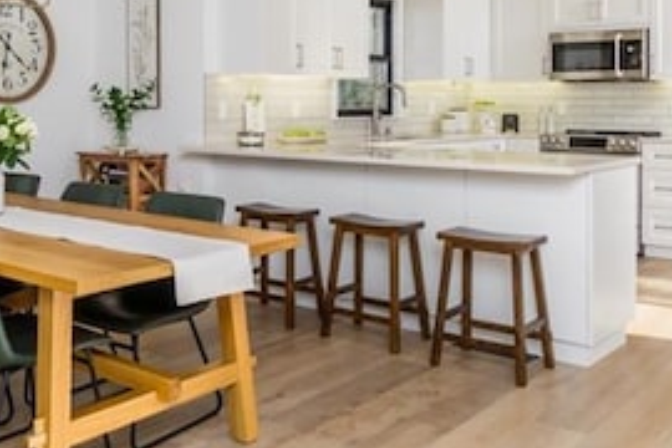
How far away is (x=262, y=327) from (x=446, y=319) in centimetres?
96

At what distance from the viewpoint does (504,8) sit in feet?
25.3

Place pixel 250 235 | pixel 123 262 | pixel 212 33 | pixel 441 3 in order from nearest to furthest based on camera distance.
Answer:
pixel 123 262, pixel 250 235, pixel 212 33, pixel 441 3

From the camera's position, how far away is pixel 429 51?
23.9ft

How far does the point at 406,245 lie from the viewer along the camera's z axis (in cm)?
471

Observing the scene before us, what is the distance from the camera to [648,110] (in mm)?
7412

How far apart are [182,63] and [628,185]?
8.77 ft

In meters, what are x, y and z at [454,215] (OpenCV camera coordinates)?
(0.58, -0.06, 4.52)

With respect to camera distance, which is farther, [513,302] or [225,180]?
[225,180]

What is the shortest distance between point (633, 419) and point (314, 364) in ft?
4.23

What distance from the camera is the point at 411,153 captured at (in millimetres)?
4997

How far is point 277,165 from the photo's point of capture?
17.0ft

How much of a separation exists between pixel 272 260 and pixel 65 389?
2.78 meters

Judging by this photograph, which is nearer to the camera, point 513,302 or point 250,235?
point 250,235

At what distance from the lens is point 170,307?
10.8 feet

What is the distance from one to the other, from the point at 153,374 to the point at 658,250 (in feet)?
16.9

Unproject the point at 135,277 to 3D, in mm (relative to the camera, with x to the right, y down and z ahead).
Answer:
(-584, 156, 2462)

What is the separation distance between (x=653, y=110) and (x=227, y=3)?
387cm

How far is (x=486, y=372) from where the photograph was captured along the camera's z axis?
4.04 metres

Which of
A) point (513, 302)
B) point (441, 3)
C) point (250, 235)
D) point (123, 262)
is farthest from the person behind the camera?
point (441, 3)

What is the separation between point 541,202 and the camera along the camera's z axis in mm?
4233

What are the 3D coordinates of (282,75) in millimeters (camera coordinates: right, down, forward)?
(-350, -962, 5487)

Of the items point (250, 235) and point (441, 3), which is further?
point (441, 3)
